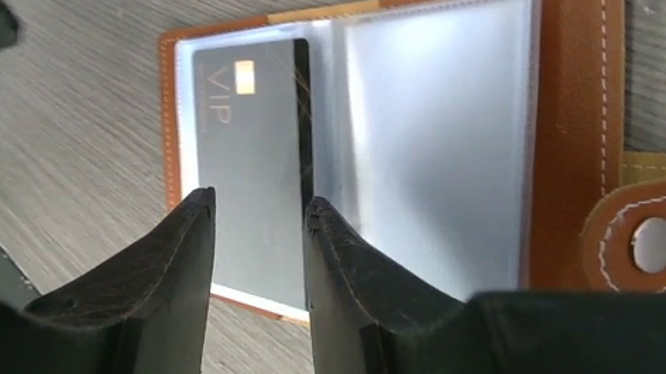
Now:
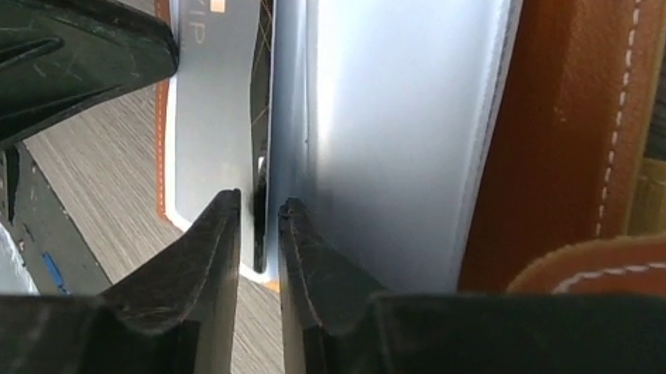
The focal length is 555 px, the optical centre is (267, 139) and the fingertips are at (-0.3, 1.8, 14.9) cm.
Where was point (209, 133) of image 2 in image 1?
[249, 202]
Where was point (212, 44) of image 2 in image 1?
[241, 122]
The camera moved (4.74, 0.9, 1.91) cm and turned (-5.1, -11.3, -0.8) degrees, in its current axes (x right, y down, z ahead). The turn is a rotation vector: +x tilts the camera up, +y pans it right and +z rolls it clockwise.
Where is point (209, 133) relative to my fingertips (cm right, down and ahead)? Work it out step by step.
In image 1: (249, 202)
Lens distortion: small
With the camera's turn undone = (249, 202) rotated by (5.1, 11.3, 0.8) degrees = (359, 153)
Shift in x = 359 - 209 = 150 px
Pixels from centre = 359 - 267 = 92 px
Depth = (focal length * move right - pixels from centre * move ahead) / shift = (555 * 4.74 - 92 * 1.91) / 150 = (2630.7 - 175.72) / 150 = 2454.98 / 150 = 16.4 cm
Right of the camera = (x - centre x) * depth / focal length = (209 - 267) * 16.4 / 555 = -1.7 cm
Down from the camera = (y - centre y) * depth / focal length = (133 - 139) * 16.4 / 555 = -0.2 cm
From the fingertips = (right, down, depth) - fingertips = (-1.7, -0.2, 16.4) - (-0.3, 1.8, 14.9) = (-1.4, -2.0, 1.5) cm
Would closing now pinch that exact spot? no
